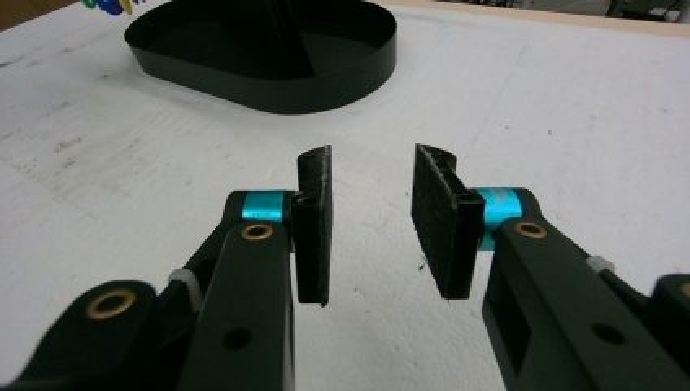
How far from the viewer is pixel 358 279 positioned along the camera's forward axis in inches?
6.80

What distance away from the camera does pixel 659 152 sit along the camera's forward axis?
0.675 ft

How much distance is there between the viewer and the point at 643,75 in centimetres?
25.8

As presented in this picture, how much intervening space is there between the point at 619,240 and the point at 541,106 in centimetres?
11.4

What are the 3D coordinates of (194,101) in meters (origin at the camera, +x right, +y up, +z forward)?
(-0.131, 0.081, 0.307)

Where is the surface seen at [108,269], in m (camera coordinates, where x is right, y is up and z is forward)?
(-0.131, -0.041, 0.195)

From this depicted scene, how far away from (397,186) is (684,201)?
0.481ft

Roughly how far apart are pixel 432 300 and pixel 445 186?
90mm

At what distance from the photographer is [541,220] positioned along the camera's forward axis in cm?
7.8

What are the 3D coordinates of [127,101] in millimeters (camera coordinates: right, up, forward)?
(-199, 85, 322)

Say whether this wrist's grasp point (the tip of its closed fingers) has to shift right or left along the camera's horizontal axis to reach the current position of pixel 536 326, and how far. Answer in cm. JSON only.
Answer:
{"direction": "right", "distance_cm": 2.3}

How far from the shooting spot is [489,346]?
0.145m

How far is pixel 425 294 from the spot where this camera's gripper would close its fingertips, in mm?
71

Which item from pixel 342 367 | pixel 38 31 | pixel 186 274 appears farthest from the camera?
pixel 38 31

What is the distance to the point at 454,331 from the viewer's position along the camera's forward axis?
0.151 meters

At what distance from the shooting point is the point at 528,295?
6.3cm

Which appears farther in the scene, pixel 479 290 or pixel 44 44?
pixel 44 44

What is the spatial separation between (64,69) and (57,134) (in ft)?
0.478

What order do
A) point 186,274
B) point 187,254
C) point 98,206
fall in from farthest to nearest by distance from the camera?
point 98,206 > point 187,254 > point 186,274

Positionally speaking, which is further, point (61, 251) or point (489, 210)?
point (61, 251)

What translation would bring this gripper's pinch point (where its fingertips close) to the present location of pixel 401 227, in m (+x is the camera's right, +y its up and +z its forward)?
(0.022, -0.011, 0.078)

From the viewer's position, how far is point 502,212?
8.4cm

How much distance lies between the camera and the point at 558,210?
186mm

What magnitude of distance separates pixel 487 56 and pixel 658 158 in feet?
0.499

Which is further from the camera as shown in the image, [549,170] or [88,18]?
[88,18]

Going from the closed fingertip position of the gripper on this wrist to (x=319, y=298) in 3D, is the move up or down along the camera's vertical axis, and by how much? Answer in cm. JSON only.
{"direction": "down", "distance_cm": 2.0}

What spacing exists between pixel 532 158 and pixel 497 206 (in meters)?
0.154
